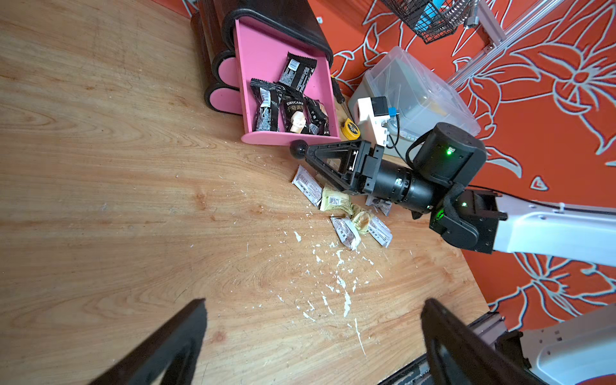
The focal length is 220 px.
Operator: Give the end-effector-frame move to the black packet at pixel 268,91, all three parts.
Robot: It needs 6.4 centimeters left, 6.1 centimeters up and 28.2 centimeters forward.
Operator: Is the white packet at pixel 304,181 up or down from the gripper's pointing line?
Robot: In the tool frame, the vertical direction toward the white packet at pixel 304,181 is down.
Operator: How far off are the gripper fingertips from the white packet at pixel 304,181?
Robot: The white packet at pixel 304,181 is 34.3 centimeters away.
